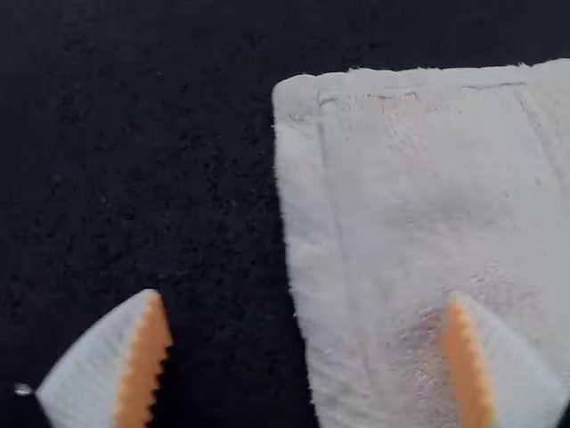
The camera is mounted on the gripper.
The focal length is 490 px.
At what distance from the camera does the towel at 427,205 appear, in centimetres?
The depth is 12.8 cm.
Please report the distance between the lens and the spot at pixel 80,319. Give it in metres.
0.112 m from the camera.
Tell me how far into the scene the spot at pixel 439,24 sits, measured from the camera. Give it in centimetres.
Its depth is about 16.3 cm.
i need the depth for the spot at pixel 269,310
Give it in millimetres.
It's roughly 115 mm from the lens.
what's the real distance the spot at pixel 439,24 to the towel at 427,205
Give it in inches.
Close to 3.1 in.
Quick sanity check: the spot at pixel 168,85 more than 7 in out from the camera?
No.
